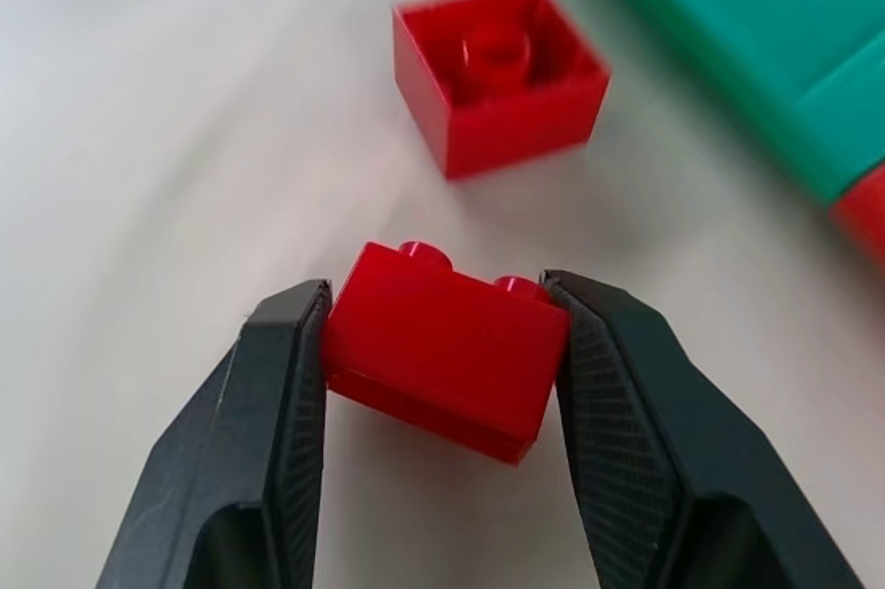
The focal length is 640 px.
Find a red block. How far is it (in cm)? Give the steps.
Location: (502, 86)
Edges: (406, 98), (589, 47)
Span in the image = √((589 − 406)² + (98 − 47)²) = 190 px
Physical span ≈ 4.0 cm
Depth = focal length × physical span / span in the image = 640 × 4.0 / 190 = 13.5 cm
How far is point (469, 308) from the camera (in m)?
0.087
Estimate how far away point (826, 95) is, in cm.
10.3
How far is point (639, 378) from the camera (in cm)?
6.8
